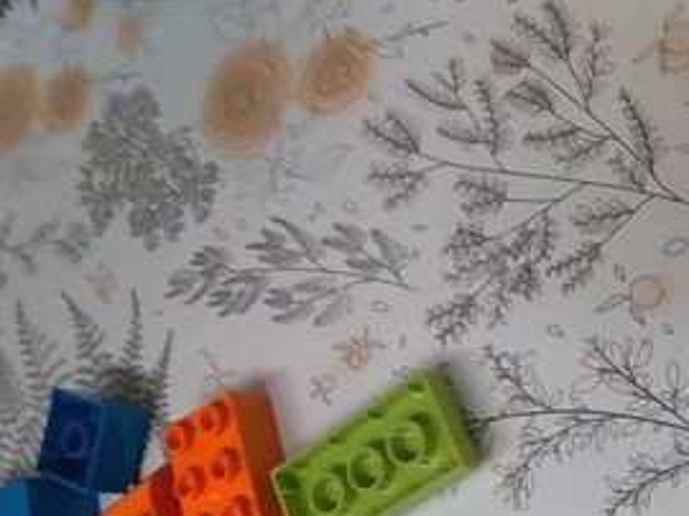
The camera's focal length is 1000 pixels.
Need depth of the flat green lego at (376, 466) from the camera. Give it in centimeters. 29.3 centimeters.
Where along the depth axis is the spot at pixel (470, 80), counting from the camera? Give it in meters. 0.311 meters.
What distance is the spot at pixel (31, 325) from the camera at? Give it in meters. 0.422 meters.
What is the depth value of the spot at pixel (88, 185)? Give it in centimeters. 41.8 centimeters.
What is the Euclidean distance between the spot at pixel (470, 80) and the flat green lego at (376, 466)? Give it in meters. 0.121 meters.
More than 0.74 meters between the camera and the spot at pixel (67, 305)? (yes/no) No.
